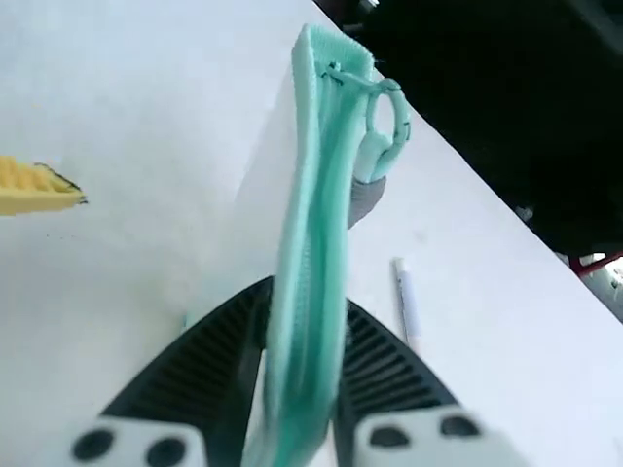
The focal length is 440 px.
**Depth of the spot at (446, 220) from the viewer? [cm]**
Close to 35.9 cm.

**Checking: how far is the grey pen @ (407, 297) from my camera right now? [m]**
Around 0.319 m.

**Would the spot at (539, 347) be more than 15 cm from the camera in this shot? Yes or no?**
yes

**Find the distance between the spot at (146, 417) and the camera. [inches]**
Estimated at 3.3 in.

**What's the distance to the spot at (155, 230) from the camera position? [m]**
0.268 m, roughly.

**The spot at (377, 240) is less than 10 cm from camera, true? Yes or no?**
no

